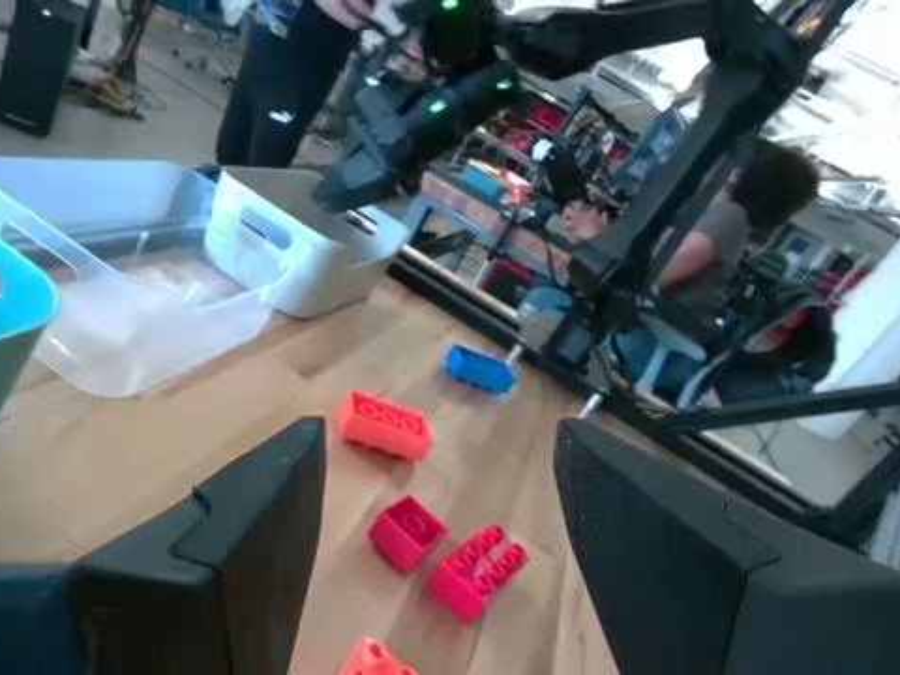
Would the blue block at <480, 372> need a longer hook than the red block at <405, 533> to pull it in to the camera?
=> yes
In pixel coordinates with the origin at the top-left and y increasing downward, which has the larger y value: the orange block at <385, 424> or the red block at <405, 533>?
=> the red block
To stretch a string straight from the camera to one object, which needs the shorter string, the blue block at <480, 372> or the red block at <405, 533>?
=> the red block
